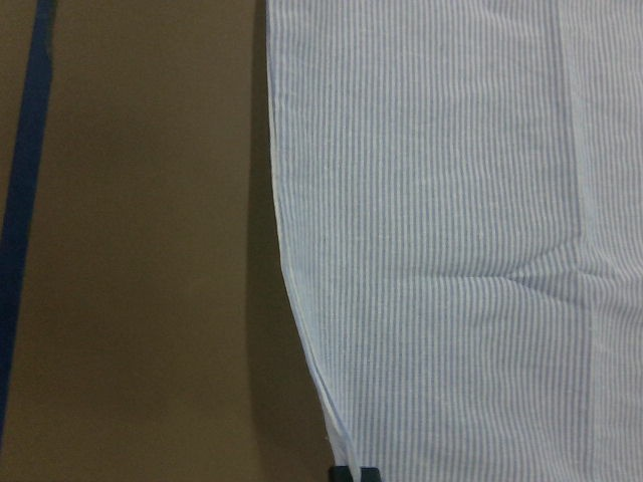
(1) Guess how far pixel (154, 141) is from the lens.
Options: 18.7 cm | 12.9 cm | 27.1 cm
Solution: 18.7 cm
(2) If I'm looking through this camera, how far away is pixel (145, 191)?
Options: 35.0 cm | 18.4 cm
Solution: 18.4 cm
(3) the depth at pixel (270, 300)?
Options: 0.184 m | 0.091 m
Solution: 0.184 m
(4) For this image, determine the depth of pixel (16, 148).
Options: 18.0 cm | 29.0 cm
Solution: 18.0 cm
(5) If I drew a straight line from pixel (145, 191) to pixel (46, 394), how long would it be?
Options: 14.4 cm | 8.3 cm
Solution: 8.3 cm
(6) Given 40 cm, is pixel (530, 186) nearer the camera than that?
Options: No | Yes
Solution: Yes
